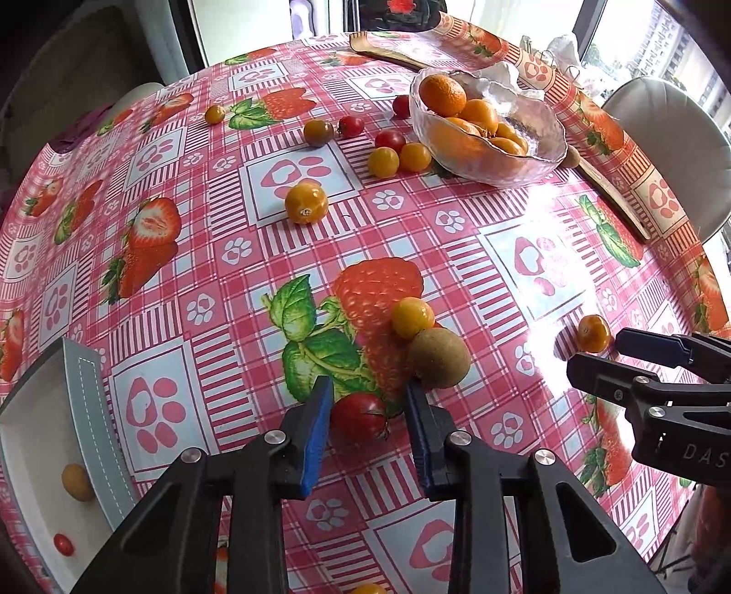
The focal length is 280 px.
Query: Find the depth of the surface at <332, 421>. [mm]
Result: Somewhere near 107 mm.
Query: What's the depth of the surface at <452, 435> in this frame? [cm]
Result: Looks like 7.7 cm.
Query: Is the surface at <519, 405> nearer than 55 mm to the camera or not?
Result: no
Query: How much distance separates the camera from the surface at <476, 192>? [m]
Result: Somewhere near 0.175 m.
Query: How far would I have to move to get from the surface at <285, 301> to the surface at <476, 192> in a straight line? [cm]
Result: I get 14.6 cm.
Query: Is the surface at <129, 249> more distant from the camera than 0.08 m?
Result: yes
